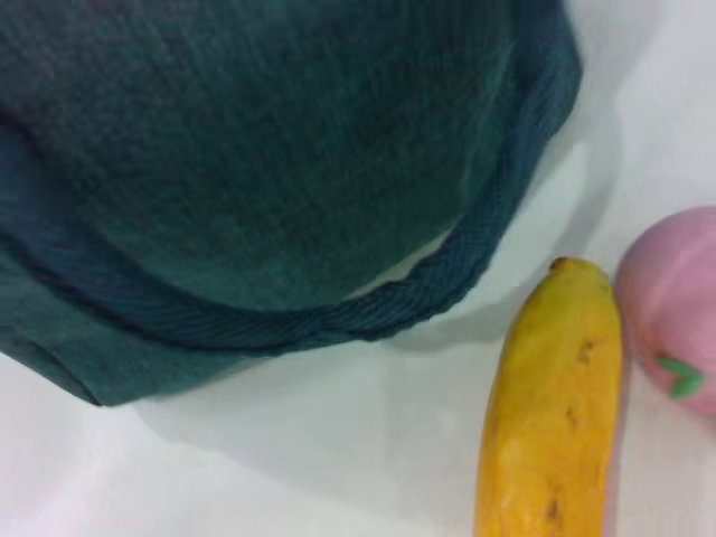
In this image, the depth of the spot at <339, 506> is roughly 25.1 cm.
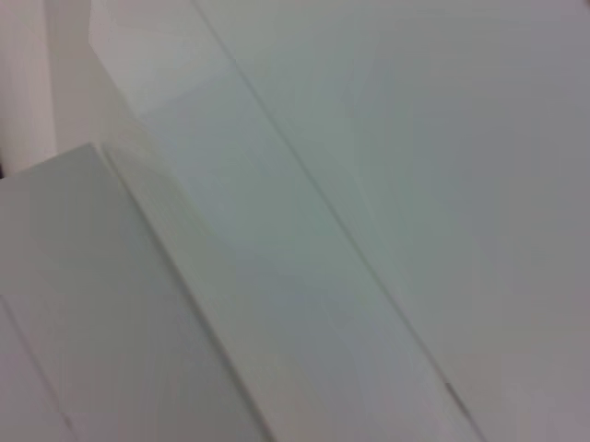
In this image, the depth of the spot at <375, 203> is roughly 62.0 cm.
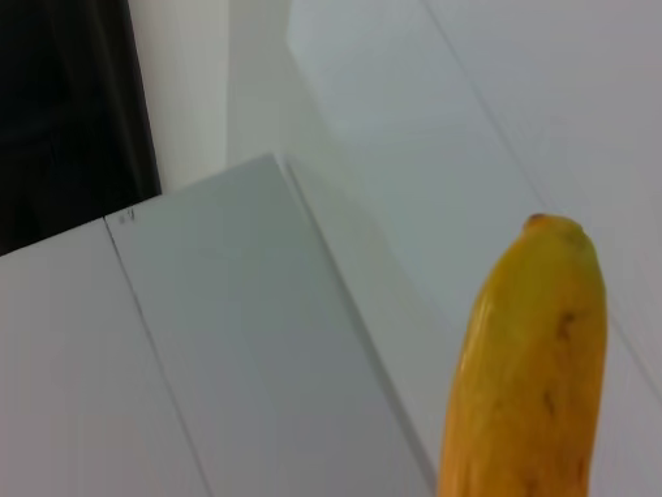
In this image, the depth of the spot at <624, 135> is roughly 58.1 cm.
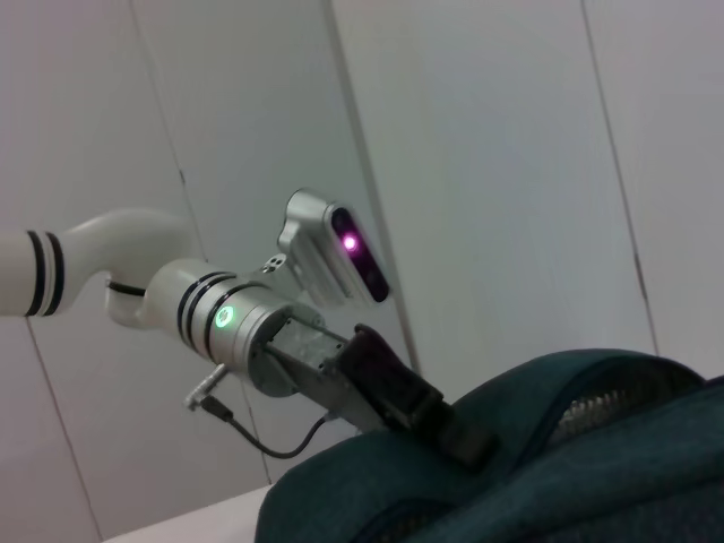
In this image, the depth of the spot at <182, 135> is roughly 130.7 cm.
